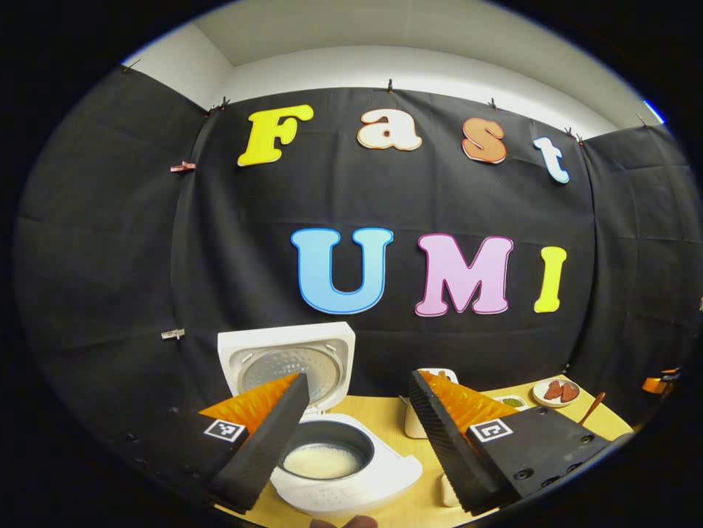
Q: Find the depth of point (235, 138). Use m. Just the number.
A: 0.769
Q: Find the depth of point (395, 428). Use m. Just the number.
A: 0.506
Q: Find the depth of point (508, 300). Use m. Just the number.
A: 0.700
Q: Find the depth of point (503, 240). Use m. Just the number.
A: 0.693
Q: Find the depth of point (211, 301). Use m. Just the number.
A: 0.779
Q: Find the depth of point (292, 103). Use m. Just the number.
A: 0.755
